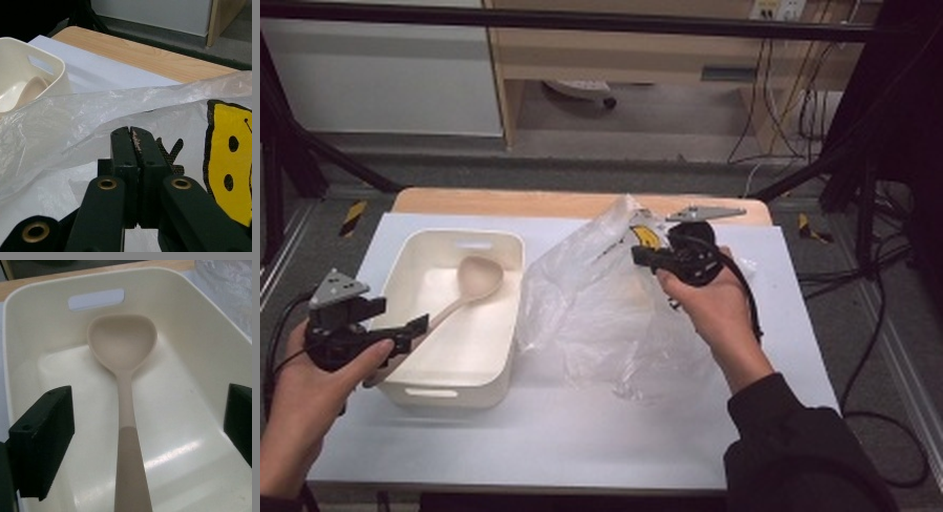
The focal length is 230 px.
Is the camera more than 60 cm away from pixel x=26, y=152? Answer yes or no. no
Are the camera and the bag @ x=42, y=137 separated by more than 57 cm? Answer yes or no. no
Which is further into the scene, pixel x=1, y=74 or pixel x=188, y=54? pixel x=188, y=54
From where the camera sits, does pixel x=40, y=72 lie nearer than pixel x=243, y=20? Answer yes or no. yes
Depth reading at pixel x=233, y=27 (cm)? 155.9 cm
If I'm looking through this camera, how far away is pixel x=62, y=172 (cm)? 29.6 cm
